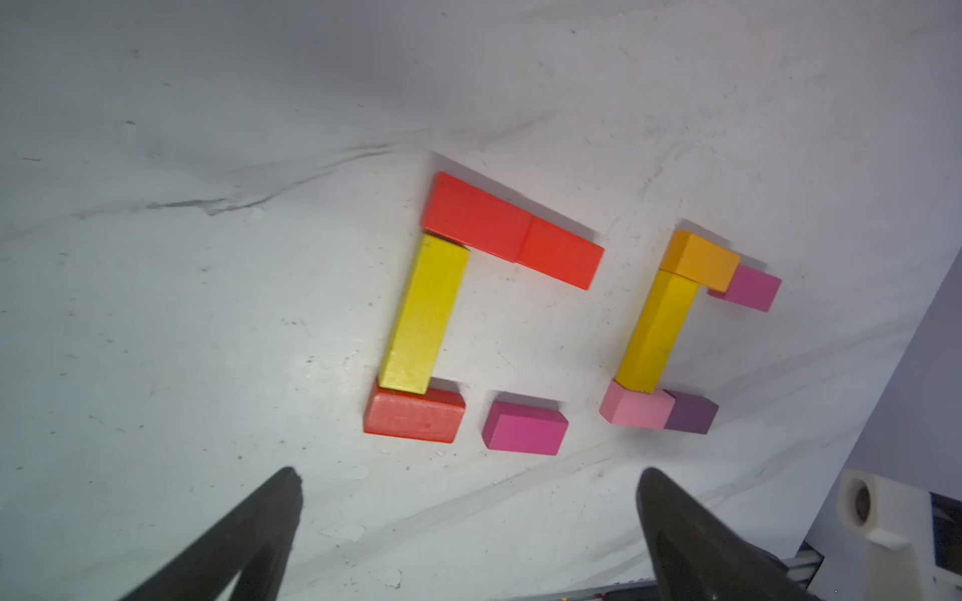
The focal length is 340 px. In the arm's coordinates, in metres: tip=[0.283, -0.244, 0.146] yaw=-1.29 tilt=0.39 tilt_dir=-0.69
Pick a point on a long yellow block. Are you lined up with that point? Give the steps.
Long yellow block: pixel (432, 286)
Spot straight below the gripper: (411, 338)
Offset right in the picture ≈ 0.013 m
Offset up in the picture ≈ 0.028 m
Picture right, in the arm's axes = (cos(yaw), sin(yaw)) = (cos(-1.29), sin(-1.29)) = (0.277, -0.961)
Picture up, in the arm's axes = (-sin(yaw), cos(yaw)) = (0.961, 0.277)
Move = offset right × picture right + offset up × picture up = 0.013 × (0.277, -0.961) + 0.028 × (0.961, 0.277) = (0.031, -0.005) m
Goal = tip + move = (0.283, -0.244) + (0.031, -0.005) = (0.314, -0.249) m
Length of the move = √(0.031² + (-0.005)²) = 0.031 m
Lined up (within 0.02 m)? 0.031 ≥ 0.02, so no
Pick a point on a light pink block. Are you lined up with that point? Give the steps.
Light pink block: pixel (629, 407)
Spot straight below the gripper: (411, 338)
Offset right in the picture ≈ 0.170 m
Offset up in the picture ≈ -0.077 m
Picture right, in the arm's axes = (cos(yaw), sin(yaw)) = (cos(-1.29), sin(-1.29)) = (0.277, -0.961)
Picture up, in the arm's axes = (-sin(yaw), cos(yaw)) = (0.961, 0.277)
Move = offset right × picture right + offset up × picture up = 0.170 × (0.277, -0.961) + (-0.077) × (0.961, 0.277) = (-0.027, -0.185) m
Goal = tip + move = (0.283, -0.244) + (-0.027, -0.185) = (0.256, -0.429) m
Length of the move = √((-0.027)² + (-0.185)²) = 0.187 m
Lined up (within 0.02 m)? 0.187 ≥ 0.02, so no
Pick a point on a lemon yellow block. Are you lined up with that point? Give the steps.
Lemon yellow block: pixel (673, 291)
Spot straight below the gripper: (411, 338)
Offset right in the picture ≈ 0.195 m
Offset up in the picture ≈ 0.011 m
Picture right, in the arm's axes = (cos(yaw), sin(yaw)) = (cos(-1.29), sin(-1.29)) = (0.277, -0.961)
Picture up, in the arm's axes = (-sin(yaw), cos(yaw)) = (0.961, 0.277)
Move = offset right × picture right + offset up × picture up = 0.195 × (0.277, -0.961) + 0.011 × (0.961, 0.277) = (0.065, -0.184) m
Goal = tip + move = (0.283, -0.244) + (0.065, -0.184) = (0.348, -0.428) m
Length of the move = √(0.065² + (-0.184)²) = 0.195 m
Lined up (within 0.02 m)? 0.195 ≥ 0.02, so no
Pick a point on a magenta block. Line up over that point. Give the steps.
Magenta block: pixel (522, 428)
Spot straight below the gripper: (411, 338)
Offset right in the picture ≈ 0.077 m
Offset up in the picture ≈ -0.076 m
Picture right, in the arm's axes = (cos(yaw), sin(yaw)) = (cos(-1.29), sin(-1.29)) = (0.277, -0.961)
Picture up, in the arm's axes = (-sin(yaw), cos(yaw)) = (0.961, 0.277)
Move = offset right × picture right + offset up × picture up = 0.077 × (0.277, -0.961) + (-0.076) × (0.961, 0.277) = (-0.052, -0.095) m
Goal = tip + move = (0.283, -0.244) + (-0.052, -0.095) = (0.231, -0.339) m
Length of the move = √((-0.052)² + (-0.095)²) = 0.108 m
Already lined up (within 0.02 m)? 0.108 ≥ 0.02, so no
